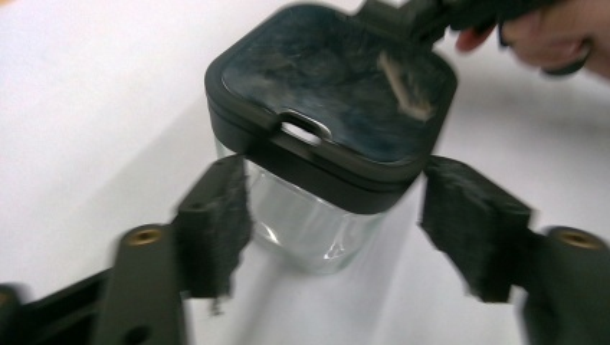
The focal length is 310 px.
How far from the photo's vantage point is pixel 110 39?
22.7cm

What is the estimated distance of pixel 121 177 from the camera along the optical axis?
16.9cm

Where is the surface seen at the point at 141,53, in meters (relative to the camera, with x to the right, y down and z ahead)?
(-0.118, -0.086, 0.223)

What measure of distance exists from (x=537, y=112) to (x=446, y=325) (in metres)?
0.20

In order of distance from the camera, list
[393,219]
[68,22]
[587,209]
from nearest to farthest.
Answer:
[393,219] → [587,209] → [68,22]

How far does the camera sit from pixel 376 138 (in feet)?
0.29

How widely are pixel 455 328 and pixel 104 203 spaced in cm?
18.6

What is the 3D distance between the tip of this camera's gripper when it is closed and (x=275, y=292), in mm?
70

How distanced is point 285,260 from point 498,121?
0.20m

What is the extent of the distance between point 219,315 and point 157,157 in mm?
95

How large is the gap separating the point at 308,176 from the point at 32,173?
16.2 cm

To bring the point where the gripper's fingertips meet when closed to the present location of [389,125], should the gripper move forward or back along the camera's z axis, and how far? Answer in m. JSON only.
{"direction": "back", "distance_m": 0.020}

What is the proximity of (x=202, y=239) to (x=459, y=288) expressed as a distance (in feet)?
0.47

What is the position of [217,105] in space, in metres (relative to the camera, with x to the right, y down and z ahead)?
(-0.029, -0.022, 0.104)

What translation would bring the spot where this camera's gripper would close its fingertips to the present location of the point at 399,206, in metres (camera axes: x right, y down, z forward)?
(0.045, 0.018, 0.071)

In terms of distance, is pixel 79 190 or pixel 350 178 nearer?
pixel 350 178

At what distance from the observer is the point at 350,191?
0.286ft

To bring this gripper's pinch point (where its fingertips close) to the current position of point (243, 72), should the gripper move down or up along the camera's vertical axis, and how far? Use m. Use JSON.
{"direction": "up", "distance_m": 0.035}

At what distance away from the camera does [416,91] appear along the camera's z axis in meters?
0.11

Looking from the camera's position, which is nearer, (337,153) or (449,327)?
(337,153)

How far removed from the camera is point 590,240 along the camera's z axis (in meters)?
0.07

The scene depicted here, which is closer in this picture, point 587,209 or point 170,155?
point 170,155

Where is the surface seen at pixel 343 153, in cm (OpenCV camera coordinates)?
(1.0, -0.5, 8.3)

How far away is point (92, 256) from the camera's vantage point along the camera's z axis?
0.474ft

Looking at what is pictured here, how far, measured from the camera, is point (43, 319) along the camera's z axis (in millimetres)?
58

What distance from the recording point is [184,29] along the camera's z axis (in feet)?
0.80

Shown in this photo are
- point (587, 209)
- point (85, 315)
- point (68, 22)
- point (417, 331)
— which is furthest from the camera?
point (68, 22)
